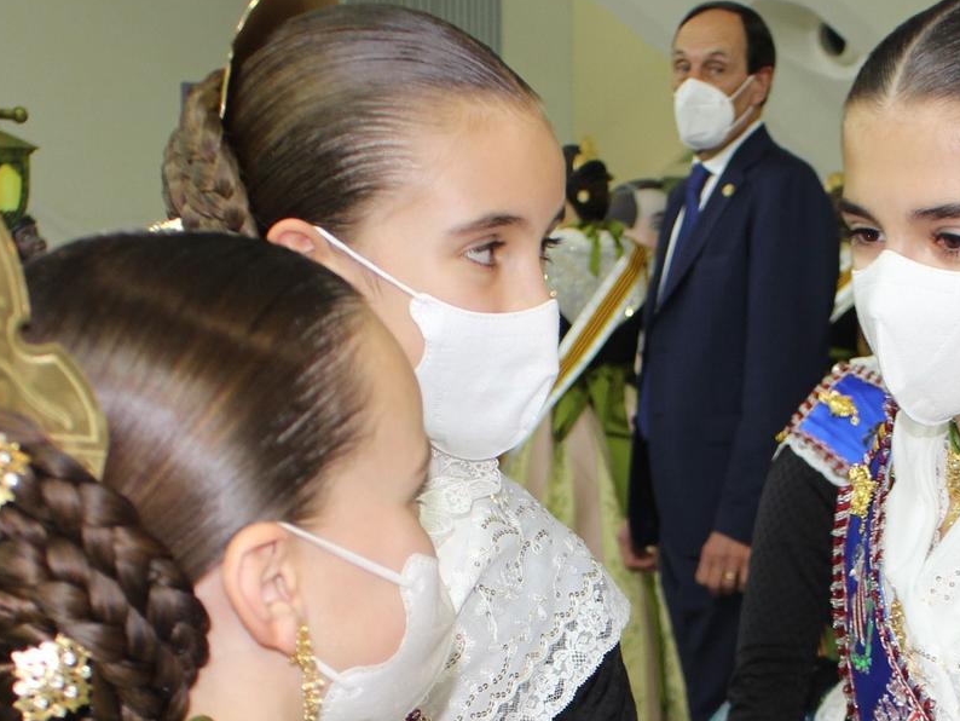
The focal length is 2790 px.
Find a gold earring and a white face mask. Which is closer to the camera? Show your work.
Gold earring: at (311, 705), depth ≈ 107.1 cm
White face mask: at (478, 369), depth ≈ 133.6 cm
Depths: 107.1 < 133.6
Answer: gold earring
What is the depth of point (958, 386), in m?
1.437
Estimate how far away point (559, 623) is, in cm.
137.0
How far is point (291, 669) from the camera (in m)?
1.058
